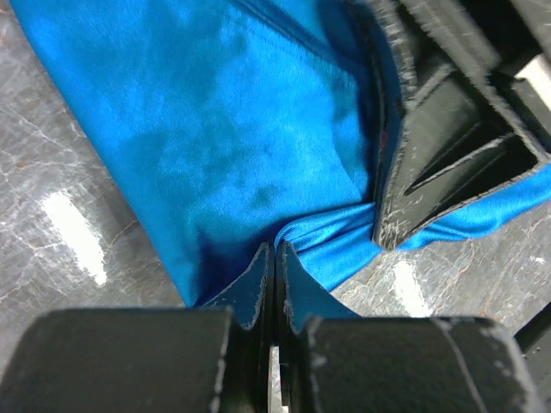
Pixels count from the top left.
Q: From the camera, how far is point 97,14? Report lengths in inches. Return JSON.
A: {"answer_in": 4.7}
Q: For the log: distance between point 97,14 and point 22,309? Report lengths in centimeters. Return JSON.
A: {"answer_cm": 11.3}
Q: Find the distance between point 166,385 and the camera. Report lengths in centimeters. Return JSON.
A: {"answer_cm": 3.0}
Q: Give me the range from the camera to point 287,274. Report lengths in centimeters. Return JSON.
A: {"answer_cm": 10.2}
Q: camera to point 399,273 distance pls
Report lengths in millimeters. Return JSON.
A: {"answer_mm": 202}
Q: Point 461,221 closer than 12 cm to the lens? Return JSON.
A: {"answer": false}
